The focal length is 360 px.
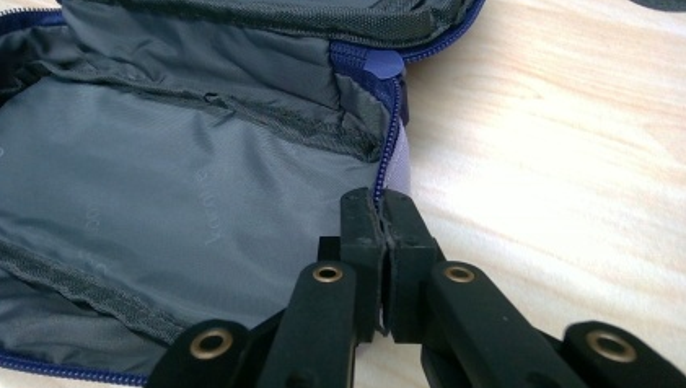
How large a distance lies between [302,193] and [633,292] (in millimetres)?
122

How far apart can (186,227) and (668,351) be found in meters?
0.177

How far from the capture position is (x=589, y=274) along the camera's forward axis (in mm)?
122

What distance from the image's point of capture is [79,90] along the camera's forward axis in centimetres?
19.7

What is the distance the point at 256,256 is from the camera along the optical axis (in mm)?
134

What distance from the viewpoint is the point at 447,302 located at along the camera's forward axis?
0.063 m

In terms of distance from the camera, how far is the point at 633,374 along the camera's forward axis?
0.166 ft

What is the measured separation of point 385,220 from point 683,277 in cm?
10.9

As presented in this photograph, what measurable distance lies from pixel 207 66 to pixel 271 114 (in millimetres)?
41

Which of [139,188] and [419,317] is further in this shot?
[139,188]

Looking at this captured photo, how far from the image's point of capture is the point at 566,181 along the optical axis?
0.135m

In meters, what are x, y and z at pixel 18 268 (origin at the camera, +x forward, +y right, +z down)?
(0.153, -0.141, 0.032)

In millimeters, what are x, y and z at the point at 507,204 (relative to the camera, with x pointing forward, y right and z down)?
(135, 63, 4)

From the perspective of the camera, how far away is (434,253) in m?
0.074

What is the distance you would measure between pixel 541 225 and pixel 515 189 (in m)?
0.016

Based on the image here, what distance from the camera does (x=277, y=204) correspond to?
0.145m

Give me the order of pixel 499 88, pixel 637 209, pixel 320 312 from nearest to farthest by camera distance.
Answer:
pixel 320 312, pixel 637 209, pixel 499 88

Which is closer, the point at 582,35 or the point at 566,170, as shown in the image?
the point at 566,170

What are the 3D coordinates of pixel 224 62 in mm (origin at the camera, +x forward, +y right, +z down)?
(168, -57, -62)

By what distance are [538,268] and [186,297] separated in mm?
128

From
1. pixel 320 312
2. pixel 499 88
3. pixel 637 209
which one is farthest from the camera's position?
pixel 499 88

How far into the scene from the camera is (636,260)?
0.399ft

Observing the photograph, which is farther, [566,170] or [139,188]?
[139,188]
